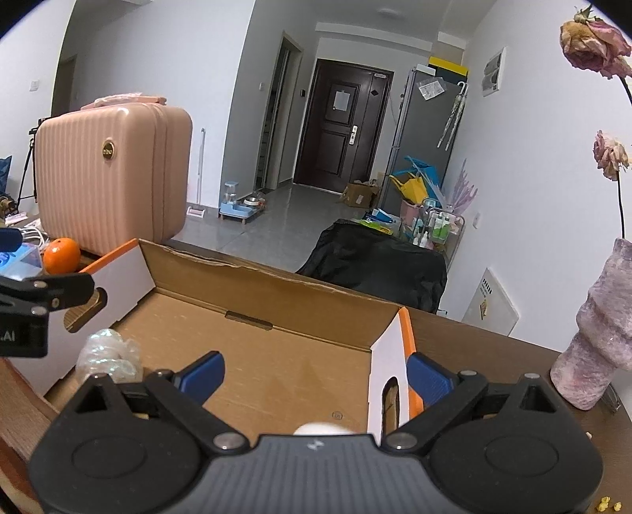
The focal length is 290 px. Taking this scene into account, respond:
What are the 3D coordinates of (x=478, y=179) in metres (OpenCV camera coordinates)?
(0.995, -0.654, 1.529)

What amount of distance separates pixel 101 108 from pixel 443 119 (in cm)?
270.4

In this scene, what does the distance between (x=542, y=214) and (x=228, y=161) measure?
8.196 ft

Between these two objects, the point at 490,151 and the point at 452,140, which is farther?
the point at 452,140

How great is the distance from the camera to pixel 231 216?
275.0 centimetres

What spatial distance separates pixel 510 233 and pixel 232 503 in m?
1.32

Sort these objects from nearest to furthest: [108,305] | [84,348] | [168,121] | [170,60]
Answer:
[84,348]
[108,305]
[168,121]
[170,60]

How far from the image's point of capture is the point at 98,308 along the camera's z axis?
0.25 metres

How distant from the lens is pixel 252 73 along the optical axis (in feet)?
7.18

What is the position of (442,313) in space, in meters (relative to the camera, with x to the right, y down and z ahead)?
(0.740, 0.162, 1.612)

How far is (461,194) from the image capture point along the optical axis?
179.8 cm

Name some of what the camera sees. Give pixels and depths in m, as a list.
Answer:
- crumpled plastic bag [109, 356]: 0.180 m
- cardboard box [277, 368]: 0.281 m
- wooden table [490, 356]: 0.358 m

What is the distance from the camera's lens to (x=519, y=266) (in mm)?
909

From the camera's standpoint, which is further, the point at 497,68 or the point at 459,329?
the point at 497,68

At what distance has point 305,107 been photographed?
3.89m

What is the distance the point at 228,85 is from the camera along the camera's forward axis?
2021 mm

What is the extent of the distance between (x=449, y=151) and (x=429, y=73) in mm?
775

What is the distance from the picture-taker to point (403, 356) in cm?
23.7
